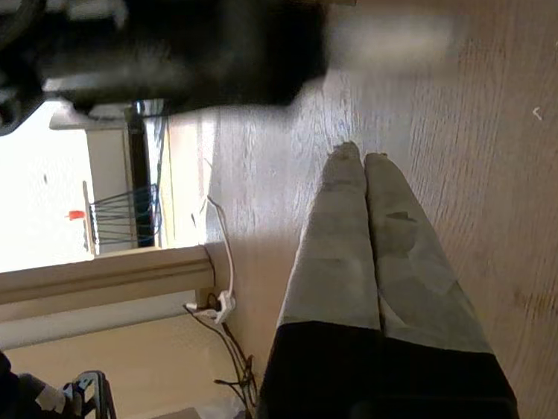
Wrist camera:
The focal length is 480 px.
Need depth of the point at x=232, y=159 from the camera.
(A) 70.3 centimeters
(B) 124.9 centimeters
(B)

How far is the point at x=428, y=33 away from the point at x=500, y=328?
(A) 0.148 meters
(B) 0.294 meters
(B)

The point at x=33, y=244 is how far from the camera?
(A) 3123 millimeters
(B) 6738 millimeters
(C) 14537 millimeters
(A)

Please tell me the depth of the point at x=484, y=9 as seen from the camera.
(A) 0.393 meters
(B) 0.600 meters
(A)

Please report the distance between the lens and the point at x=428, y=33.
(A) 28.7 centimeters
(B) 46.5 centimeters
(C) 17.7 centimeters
(B)

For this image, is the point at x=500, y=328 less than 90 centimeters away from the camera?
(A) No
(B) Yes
(B)

